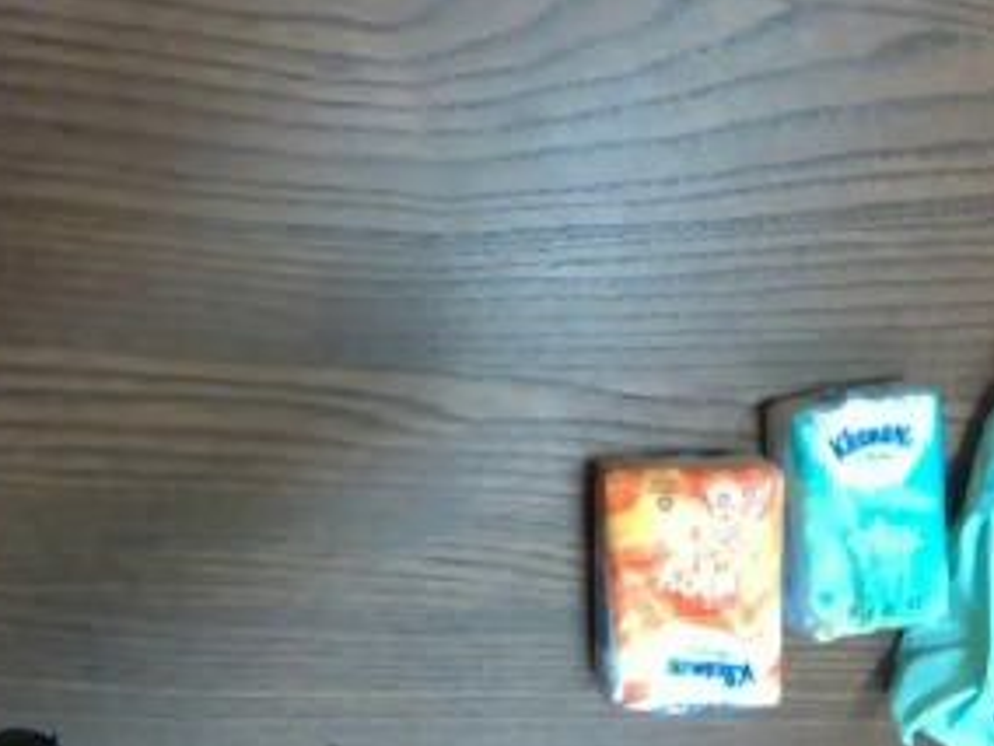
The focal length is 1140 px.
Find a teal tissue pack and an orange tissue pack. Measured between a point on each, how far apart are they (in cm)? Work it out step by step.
Teal tissue pack: at (852, 439), depth ~ 34.0 cm
Orange tissue pack: at (687, 516), depth ~ 32.8 cm
Gap across the image ~ 5.4 cm
Depth gap = 34.0 - 32.8 = 1.2 cm
Total distance = sqrt(gap across the image**2 + depth gap**2) = sqrt(5.4**2 + 1.2**2) = 5.5 cm
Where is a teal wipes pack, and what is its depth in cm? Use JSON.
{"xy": [992, 667], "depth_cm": 36.5}
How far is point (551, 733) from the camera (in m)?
0.36
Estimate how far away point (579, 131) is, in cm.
33.4
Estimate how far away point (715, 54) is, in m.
0.34
